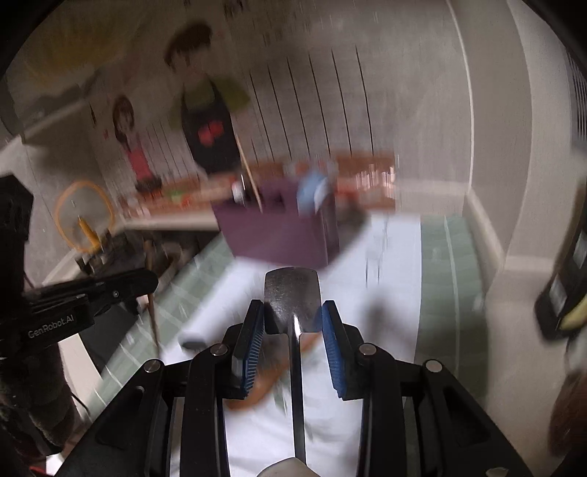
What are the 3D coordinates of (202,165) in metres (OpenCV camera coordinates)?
(-0.234, -0.219, 0.530)

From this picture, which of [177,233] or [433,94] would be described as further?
[177,233]

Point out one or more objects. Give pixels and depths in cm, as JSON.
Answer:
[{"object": "metal spatula", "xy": [292, 299], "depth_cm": 12.9}]

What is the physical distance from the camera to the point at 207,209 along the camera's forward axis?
606 mm

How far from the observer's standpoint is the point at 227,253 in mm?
412

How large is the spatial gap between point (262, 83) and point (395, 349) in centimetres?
47.2

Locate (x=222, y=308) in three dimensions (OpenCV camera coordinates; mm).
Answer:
(-101, 86, 310)

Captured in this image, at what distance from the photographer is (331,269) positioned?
322 millimetres

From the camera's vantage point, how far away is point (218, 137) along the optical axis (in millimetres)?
457

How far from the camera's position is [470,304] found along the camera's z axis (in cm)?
19.8

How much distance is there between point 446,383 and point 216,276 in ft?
1.20

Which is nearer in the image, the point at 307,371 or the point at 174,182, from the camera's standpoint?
the point at 307,371

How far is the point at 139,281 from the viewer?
0.466ft

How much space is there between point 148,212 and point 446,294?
95.3 centimetres

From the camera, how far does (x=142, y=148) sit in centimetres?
57.2

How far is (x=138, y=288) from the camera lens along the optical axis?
143mm

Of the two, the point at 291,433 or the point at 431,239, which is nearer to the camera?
the point at 291,433

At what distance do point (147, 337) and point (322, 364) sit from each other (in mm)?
262
